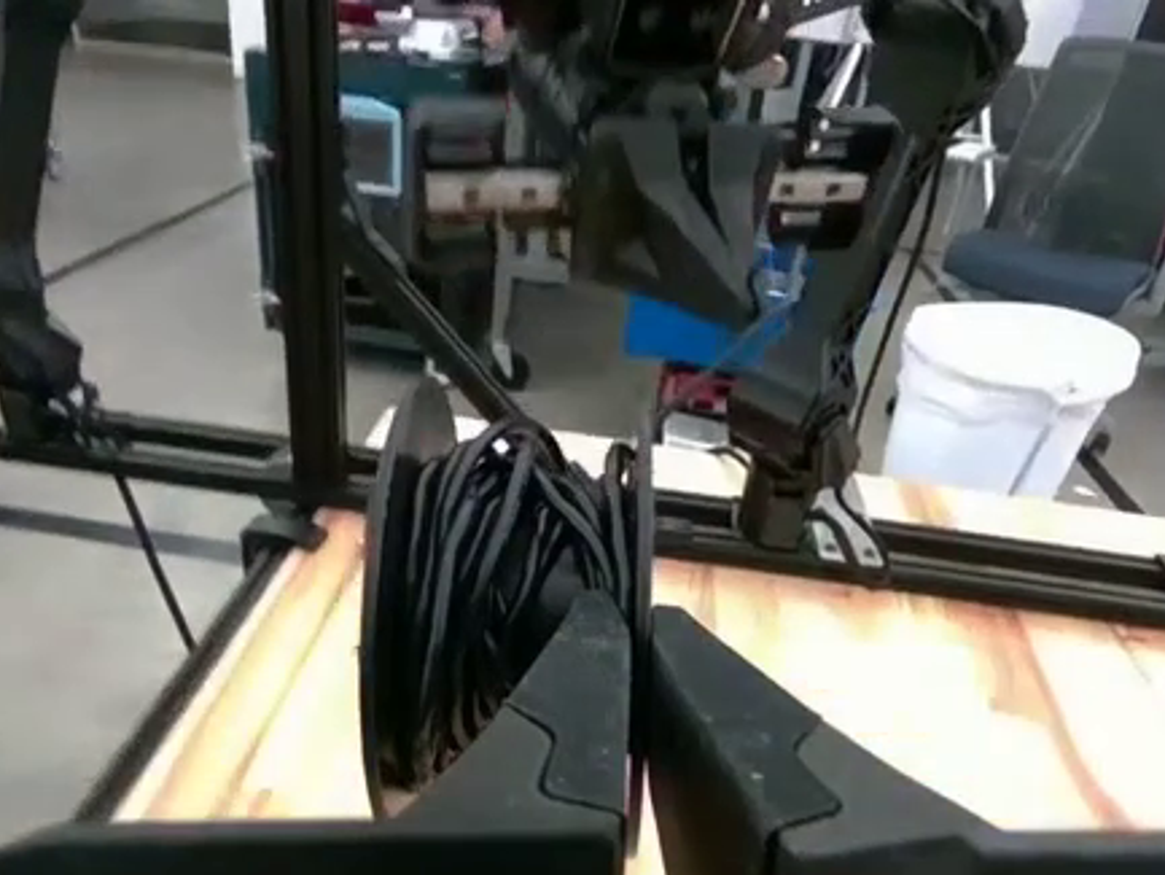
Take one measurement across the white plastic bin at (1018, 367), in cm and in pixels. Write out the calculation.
Physical size ≈ 38.2 cm
Edges: (900, 381), (1103, 410)
Size in pixels = √((1103 - 900)² + (410 - 381)²) = 205 px
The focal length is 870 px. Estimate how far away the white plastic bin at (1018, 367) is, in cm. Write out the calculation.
Depth = focal length × physical size / size in pixels = 870 × 38.2 / 205 = 162.1 cm
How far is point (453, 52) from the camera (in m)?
2.18
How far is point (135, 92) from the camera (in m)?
5.46
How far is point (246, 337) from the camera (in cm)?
276.3
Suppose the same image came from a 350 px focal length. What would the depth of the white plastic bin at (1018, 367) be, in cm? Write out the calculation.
Depth = focal length × physical size / size in pixels = 350 × 38.2 / 205 = 65.2 cm
